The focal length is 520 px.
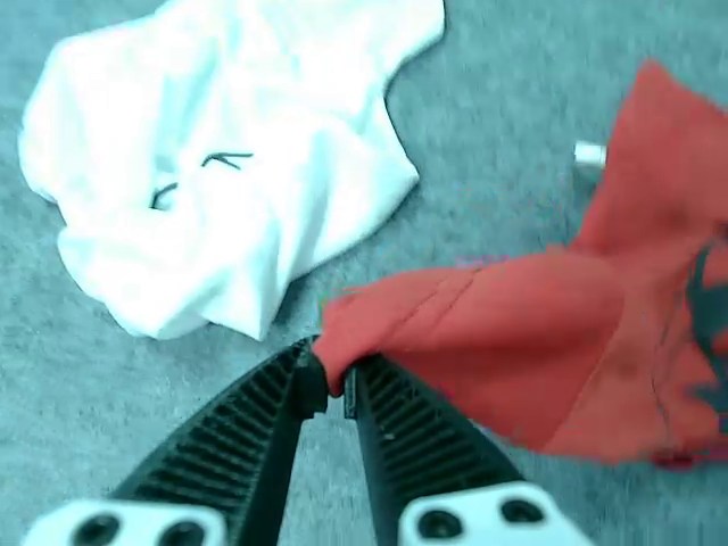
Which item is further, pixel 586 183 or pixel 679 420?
pixel 586 183

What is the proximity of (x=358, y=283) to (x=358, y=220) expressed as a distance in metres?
0.038

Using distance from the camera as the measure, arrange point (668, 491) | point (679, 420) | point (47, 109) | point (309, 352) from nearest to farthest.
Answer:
point (309, 352), point (679, 420), point (668, 491), point (47, 109)

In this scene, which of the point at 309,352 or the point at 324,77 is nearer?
the point at 309,352

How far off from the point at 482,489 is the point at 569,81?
284mm

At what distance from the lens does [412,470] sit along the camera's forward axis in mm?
89

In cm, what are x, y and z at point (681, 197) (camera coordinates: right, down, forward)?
(14.9, -3.1, 23.3)

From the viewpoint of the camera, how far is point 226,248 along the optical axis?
0.952 ft

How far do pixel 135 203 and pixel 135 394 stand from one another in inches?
4.54

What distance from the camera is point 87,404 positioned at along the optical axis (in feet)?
1.041

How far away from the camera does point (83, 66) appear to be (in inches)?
12.88

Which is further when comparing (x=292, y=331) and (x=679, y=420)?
(x=292, y=331)

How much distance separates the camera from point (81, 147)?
324 millimetres

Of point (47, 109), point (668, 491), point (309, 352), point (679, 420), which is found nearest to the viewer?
point (309, 352)

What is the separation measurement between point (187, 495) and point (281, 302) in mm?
225

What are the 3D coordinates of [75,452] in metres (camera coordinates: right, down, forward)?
(-0.167, 0.112, 0.316)

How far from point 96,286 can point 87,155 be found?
0.085 m

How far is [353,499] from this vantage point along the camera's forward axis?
296 mm

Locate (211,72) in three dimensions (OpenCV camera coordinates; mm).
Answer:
(-86, -120, 319)

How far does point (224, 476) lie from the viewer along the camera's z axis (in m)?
0.086

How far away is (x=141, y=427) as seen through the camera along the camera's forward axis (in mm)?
313

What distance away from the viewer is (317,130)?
0.310 meters

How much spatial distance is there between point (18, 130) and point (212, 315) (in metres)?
0.184
